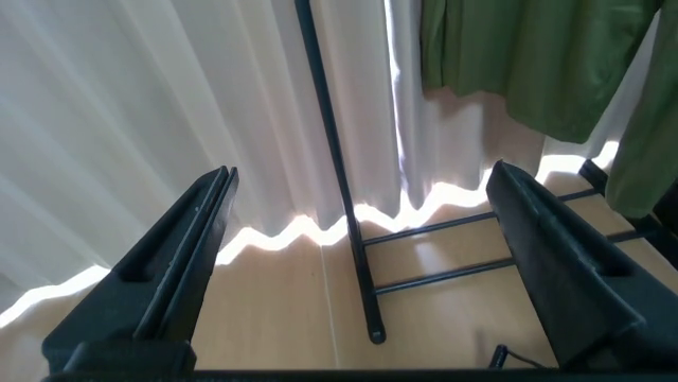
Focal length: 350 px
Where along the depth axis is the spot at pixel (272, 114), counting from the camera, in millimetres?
The spot at pixel (272, 114) sits 821 mm from the camera.
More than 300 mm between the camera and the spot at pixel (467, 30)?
yes
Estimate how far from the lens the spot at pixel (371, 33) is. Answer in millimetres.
The depth of the spot at pixel (371, 33) is 680 mm.
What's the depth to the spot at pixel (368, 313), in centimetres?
The distance between the lens and the spot at pixel (368, 313) is 82.6 cm.
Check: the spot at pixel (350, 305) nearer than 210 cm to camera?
yes
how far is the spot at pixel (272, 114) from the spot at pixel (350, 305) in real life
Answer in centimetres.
Measured in 3D, the distance from the spot at pixel (350, 305) to the spot at pixel (272, 114) is 50.6 cm.
